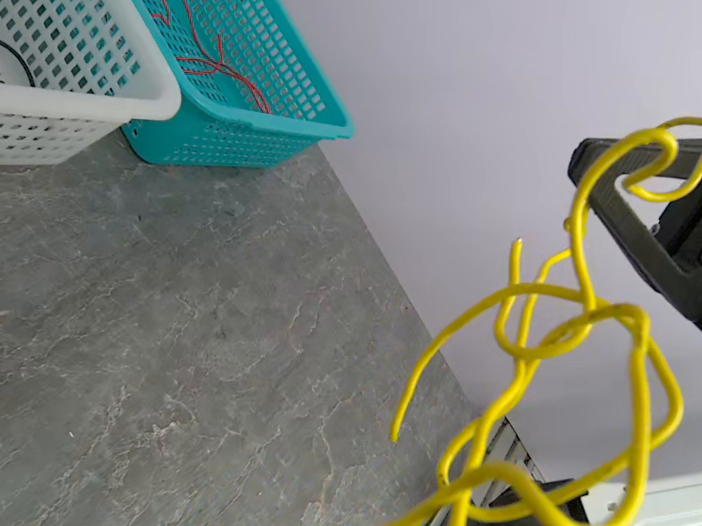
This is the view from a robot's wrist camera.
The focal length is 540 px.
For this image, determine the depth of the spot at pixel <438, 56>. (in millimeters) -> 767 mm or so.
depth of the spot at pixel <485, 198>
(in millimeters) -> Its depth is about 759 mm.
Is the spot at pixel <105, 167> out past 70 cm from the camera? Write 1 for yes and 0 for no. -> 0
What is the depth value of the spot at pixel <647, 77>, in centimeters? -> Its depth is about 65.7 cm.
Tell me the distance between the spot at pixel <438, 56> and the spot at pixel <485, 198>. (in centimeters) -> About 19.3 cm apart.
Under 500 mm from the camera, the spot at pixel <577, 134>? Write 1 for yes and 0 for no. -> 0
